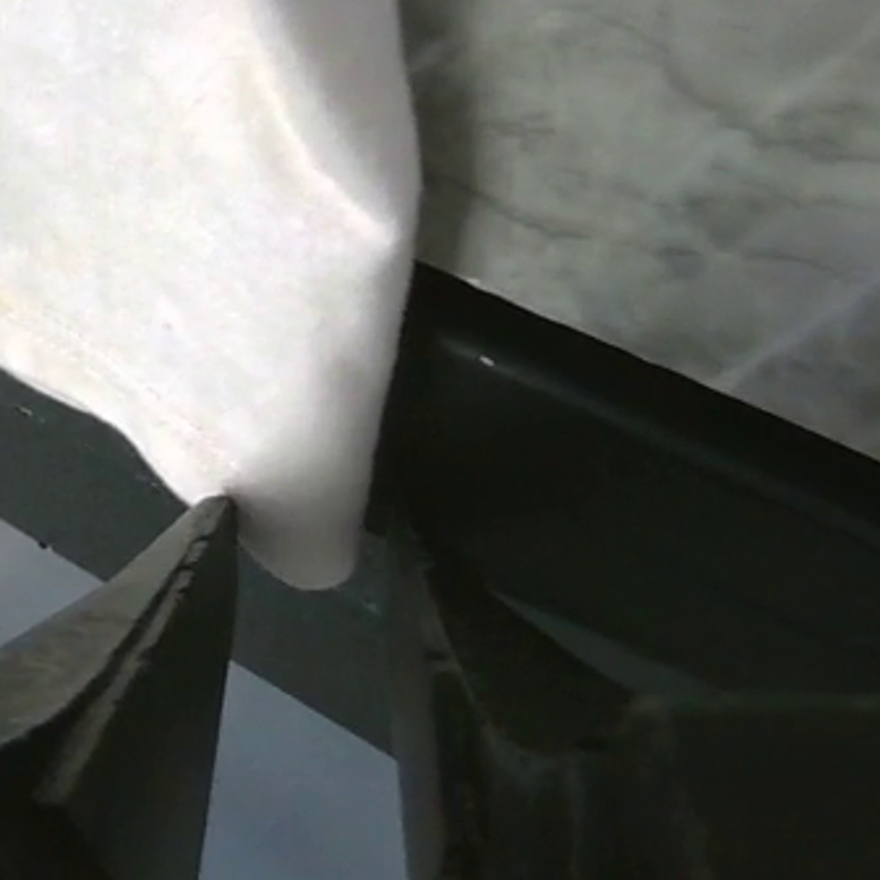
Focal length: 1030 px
(1) How far laterally do the gripper fingers have to travel to be aligned with the cloth at column 37, row 45, in cm?
Solution: left 3
